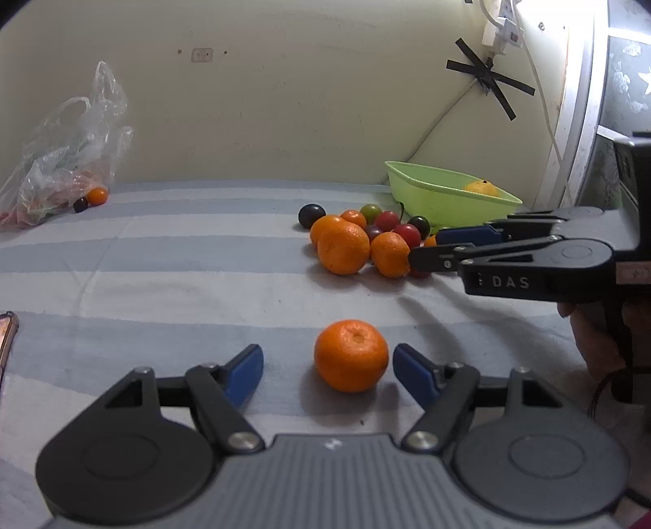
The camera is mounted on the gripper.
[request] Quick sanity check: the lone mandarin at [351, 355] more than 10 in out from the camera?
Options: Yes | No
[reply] No
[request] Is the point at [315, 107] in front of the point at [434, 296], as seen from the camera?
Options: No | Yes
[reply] No
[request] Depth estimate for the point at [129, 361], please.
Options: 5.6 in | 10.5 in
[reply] 5.6 in
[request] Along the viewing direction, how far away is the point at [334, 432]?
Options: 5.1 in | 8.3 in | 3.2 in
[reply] 5.1 in
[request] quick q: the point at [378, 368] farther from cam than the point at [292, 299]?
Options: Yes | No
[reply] No
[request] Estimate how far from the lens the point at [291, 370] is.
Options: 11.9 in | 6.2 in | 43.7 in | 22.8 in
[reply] 6.2 in
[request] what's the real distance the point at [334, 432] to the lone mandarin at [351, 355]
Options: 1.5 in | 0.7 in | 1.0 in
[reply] 1.5 in
